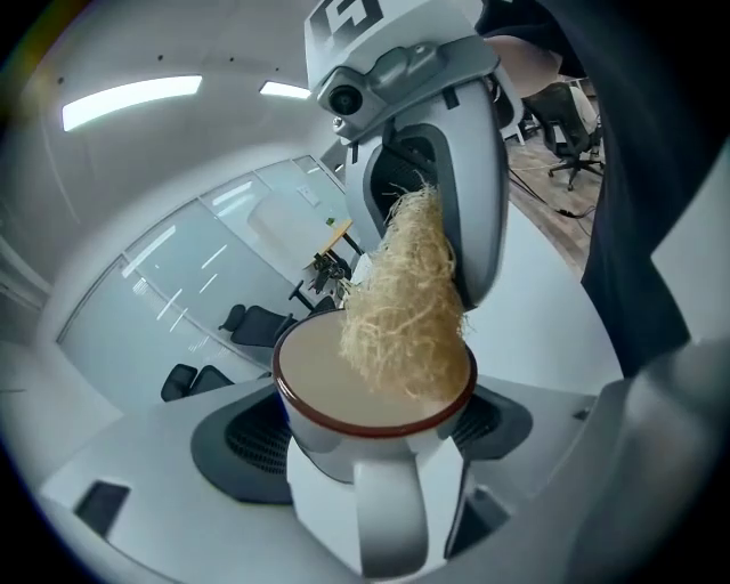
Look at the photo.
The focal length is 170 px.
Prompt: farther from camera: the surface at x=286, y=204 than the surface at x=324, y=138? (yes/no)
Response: no

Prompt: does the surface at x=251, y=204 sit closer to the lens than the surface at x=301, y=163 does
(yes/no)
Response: yes

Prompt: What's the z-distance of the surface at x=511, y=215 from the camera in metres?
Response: 0.33

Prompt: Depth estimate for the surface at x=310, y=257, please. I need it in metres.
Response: 0.37

